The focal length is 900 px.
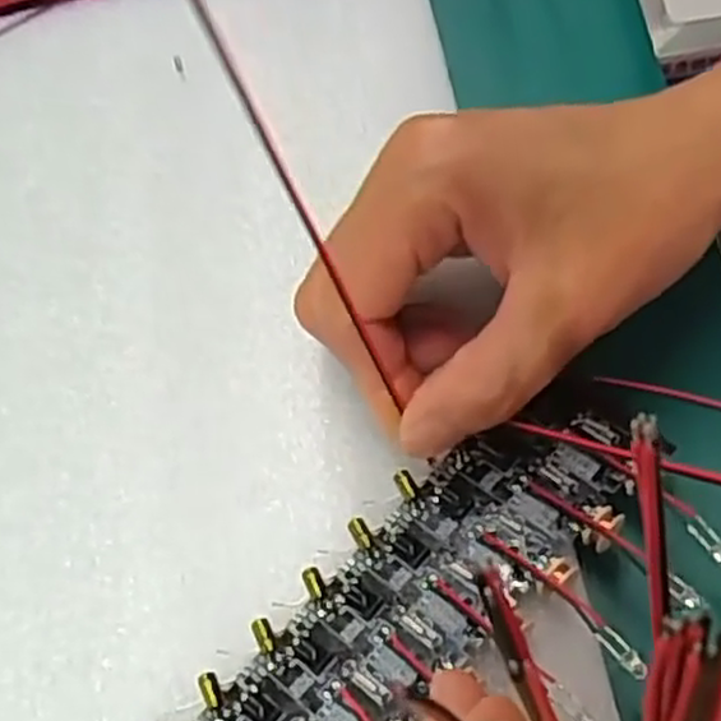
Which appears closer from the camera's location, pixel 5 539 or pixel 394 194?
pixel 394 194

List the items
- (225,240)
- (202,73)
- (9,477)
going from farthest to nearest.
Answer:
(202,73) → (225,240) → (9,477)

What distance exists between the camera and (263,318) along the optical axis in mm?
250

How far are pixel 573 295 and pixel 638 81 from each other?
14.4 cm

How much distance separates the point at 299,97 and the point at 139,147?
0.170 ft

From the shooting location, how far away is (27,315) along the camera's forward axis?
26.4 centimetres

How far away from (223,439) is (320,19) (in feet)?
0.52

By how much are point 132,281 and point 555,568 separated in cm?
14.8

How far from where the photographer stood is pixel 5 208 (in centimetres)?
29.0

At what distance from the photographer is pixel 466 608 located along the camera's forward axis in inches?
7.39

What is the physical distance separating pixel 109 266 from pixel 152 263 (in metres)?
0.01

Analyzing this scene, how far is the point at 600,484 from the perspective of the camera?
20.1 cm

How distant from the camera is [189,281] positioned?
263 millimetres

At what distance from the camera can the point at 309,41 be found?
12.17 inches

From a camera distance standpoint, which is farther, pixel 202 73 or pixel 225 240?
pixel 202 73

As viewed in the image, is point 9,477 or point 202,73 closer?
point 9,477

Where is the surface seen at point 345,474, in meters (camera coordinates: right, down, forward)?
(-0.003, 0.028, 0.217)

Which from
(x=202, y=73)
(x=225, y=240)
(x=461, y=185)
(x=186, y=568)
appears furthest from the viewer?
(x=202, y=73)

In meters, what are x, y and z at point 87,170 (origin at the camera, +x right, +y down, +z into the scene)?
(-0.083, -0.056, 0.294)

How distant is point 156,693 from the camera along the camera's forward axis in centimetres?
19.3

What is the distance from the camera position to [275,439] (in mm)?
227

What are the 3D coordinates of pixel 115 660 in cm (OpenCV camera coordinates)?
(-5.5, 6.8, 19.9)

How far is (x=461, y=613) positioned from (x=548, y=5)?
0.22 metres
